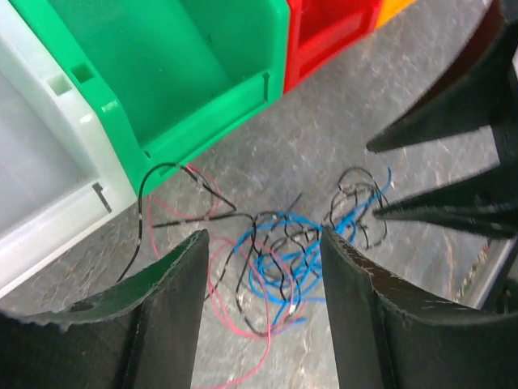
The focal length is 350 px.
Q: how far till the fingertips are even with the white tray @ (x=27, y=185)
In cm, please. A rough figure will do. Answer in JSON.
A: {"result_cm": 5}
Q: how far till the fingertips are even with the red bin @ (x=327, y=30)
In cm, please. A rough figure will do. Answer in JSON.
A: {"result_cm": 17}
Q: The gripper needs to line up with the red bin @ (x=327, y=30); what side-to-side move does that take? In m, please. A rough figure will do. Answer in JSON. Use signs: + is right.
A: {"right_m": 0.05}
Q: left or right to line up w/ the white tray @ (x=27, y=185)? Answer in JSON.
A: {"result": "left"}
